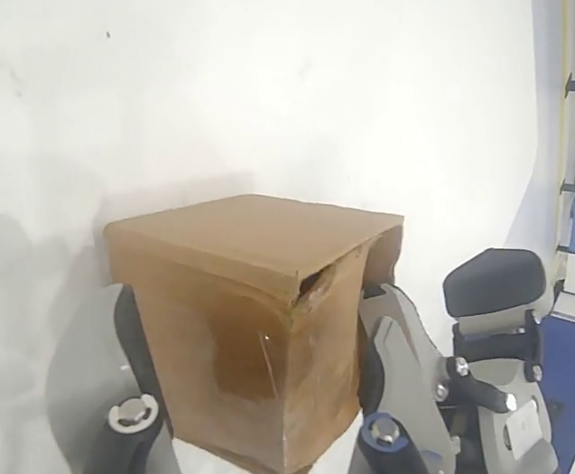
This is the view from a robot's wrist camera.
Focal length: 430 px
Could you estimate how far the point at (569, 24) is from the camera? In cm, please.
336 centimetres
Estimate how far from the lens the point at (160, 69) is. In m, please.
0.17 metres
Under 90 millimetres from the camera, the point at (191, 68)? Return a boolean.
false
